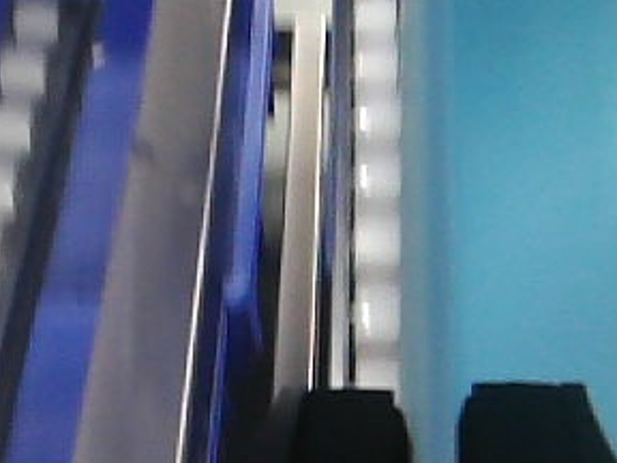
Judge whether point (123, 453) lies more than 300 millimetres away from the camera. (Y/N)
Y

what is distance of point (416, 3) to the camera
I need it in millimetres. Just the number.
154

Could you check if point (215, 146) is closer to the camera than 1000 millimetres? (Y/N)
Y

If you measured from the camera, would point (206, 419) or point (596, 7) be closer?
point (596, 7)

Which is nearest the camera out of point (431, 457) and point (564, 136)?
point (431, 457)

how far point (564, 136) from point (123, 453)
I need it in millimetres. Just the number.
223

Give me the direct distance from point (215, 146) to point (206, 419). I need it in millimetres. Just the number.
131

